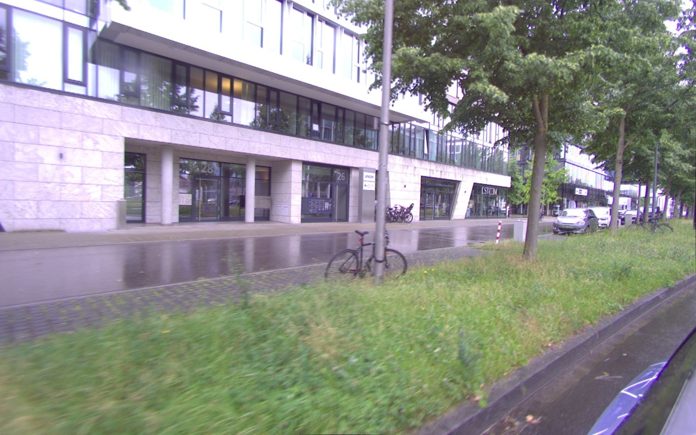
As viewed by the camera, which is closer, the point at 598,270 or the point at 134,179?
the point at 598,270

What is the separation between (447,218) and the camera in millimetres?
30924

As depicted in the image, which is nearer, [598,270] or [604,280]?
[604,280]

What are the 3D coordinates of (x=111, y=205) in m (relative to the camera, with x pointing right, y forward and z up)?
(-8.84, 13.71, 0.29)

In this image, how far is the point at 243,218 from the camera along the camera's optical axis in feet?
65.9

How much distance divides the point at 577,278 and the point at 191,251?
8711 mm

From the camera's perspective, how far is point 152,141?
1513 cm

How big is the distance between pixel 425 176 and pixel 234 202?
47.9 ft

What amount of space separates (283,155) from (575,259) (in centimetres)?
1428

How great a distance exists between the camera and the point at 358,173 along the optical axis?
2324cm

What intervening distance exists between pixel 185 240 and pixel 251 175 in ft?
24.7

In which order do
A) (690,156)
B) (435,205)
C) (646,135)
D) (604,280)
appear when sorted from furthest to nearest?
(435,205)
(690,156)
(646,135)
(604,280)

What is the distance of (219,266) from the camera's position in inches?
305

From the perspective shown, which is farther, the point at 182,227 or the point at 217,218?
the point at 217,218

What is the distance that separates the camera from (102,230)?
1332 centimetres

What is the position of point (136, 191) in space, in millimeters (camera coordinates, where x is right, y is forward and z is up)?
(-9464, 16487, 980)

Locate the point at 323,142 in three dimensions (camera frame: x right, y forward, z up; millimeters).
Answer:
(-1146, 20839, 3931)

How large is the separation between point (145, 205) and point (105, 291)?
14.3ft

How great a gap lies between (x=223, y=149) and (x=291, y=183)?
166 inches

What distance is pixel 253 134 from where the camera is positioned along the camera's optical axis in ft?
58.2

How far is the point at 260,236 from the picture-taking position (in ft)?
43.9

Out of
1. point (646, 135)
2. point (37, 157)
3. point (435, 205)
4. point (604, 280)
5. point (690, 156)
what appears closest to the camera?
point (604, 280)

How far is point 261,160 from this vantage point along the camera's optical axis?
20.6 meters
